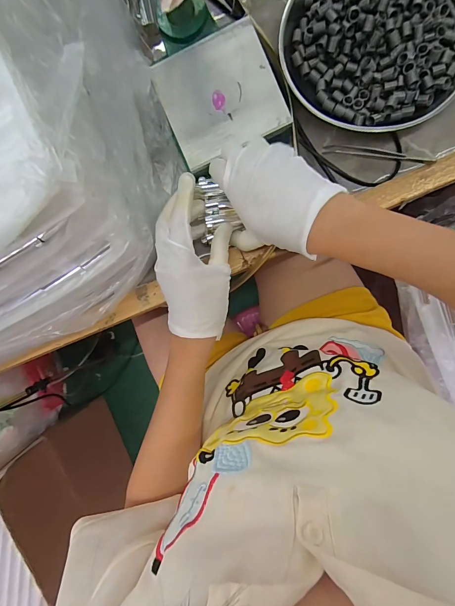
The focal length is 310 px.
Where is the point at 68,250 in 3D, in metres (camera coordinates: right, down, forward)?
(-0.149, -0.049, 0.289)

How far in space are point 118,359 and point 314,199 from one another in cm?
98.3

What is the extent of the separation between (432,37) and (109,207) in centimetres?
38.9

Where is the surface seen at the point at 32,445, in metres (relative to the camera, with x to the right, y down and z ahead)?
(-0.475, 0.349, 0.745)

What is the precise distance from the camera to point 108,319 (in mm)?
378

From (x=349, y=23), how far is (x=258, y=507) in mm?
475

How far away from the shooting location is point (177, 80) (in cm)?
33.4

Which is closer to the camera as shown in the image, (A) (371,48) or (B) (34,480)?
(A) (371,48)

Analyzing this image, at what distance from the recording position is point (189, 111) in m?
0.335

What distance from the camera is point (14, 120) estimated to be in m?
0.210

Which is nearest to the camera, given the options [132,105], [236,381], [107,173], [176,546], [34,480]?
[176,546]

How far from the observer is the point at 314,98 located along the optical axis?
1.176 feet

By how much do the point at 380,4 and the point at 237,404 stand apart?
0.475 m

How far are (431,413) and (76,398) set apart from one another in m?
1.014

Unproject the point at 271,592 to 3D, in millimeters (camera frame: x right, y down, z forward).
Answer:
(23, 153, 159)

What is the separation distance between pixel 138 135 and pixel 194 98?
0.073 meters

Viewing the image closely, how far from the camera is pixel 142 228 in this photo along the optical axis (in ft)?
1.053

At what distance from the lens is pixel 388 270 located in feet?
0.888

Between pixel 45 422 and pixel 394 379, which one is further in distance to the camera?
pixel 45 422

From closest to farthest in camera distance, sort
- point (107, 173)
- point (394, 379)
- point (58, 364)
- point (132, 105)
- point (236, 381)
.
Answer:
point (107, 173), point (394, 379), point (132, 105), point (236, 381), point (58, 364)

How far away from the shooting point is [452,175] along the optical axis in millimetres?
338

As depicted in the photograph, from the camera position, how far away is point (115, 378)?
1.090 m

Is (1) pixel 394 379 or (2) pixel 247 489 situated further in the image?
(1) pixel 394 379
